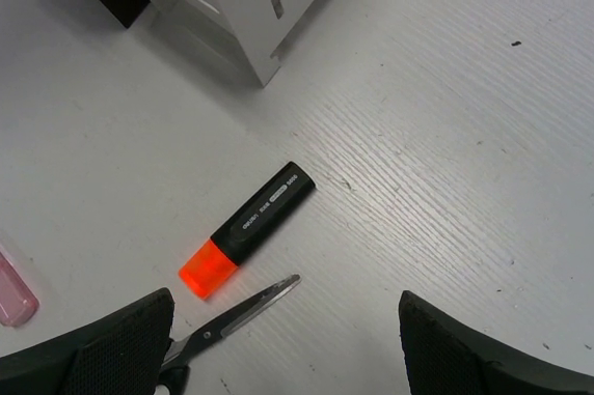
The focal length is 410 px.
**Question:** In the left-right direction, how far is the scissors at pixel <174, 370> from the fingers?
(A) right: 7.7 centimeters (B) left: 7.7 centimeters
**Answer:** B

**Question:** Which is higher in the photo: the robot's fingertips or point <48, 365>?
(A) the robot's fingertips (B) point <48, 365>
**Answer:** A

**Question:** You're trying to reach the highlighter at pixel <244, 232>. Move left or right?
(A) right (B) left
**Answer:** B

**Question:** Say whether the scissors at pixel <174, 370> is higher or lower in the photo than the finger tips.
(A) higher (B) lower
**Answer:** B

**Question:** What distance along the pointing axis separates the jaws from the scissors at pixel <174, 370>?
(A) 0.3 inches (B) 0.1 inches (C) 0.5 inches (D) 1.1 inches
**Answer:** D

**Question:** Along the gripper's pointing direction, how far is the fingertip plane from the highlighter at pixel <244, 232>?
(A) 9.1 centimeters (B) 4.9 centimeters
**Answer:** A

